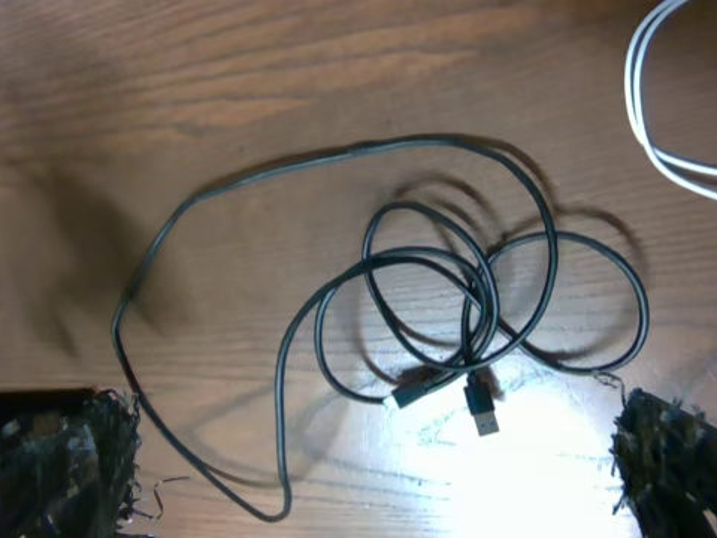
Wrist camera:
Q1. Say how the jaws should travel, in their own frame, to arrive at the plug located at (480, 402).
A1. Right: 6.9 cm / down: 12.6 cm / forward: 16.2 cm.

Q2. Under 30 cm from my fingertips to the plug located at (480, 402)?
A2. Yep.

